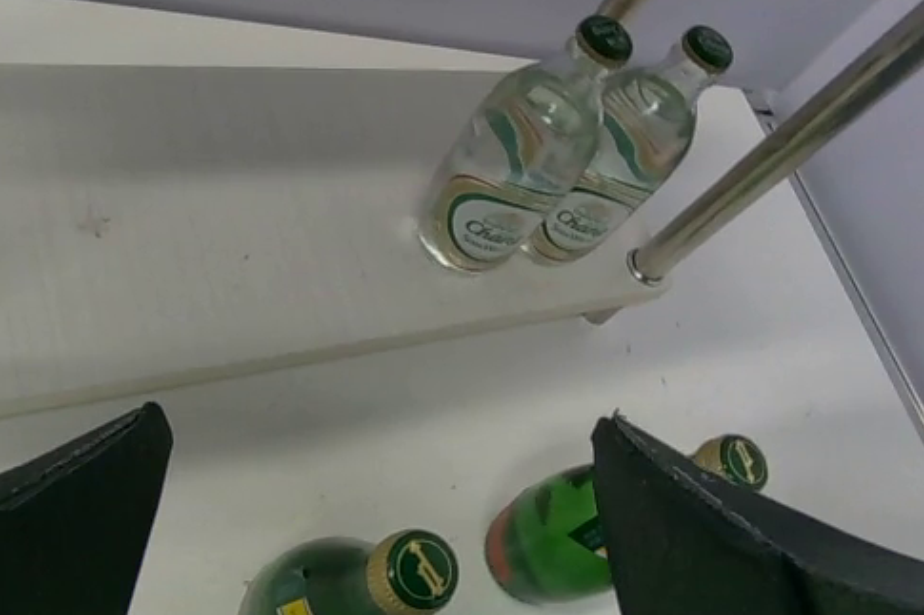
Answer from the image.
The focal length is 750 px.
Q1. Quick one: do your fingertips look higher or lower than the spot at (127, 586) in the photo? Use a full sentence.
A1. The fingertips are higher in the photo.

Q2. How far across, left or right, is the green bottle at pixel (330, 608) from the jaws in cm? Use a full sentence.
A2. The lateral offset of the green bottle at pixel (330, 608) from the gripper fingertips is 2cm to the left.

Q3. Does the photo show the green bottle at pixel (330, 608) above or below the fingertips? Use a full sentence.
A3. In the photo, the green bottle at pixel (330, 608) is below the fingertips.

